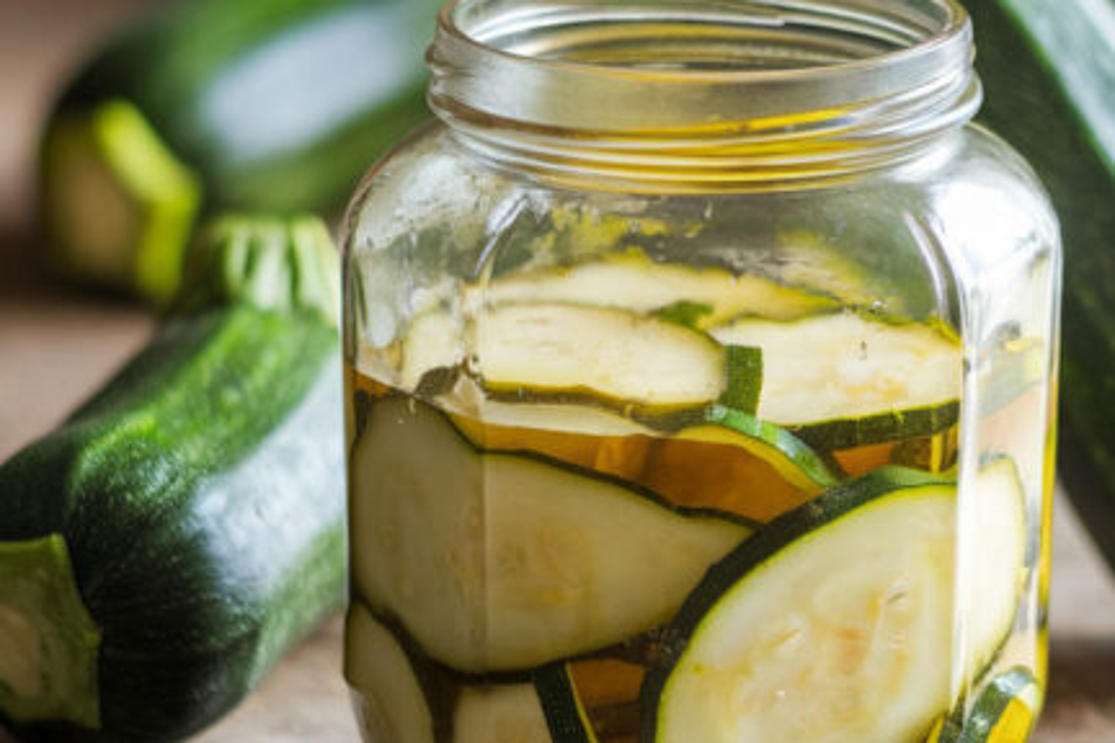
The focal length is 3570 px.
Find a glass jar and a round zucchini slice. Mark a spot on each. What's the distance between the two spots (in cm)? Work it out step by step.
Glass jar: pixel (703, 445), depth ≈ 46.7 cm
Round zucchini slice: pixel (514, 548), depth ≈ 47.5 cm
Gap across the image ≈ 2.9 cm
Depth gap = 47.5 − 46.7 = 0.8 cm
Straight-line distance = √(gap across the image² + depth gap²) = √(2.9² + 0.8²) = 3.0 cm
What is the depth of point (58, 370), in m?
0.709
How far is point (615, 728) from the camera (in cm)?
47.4
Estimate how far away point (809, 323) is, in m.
0.480
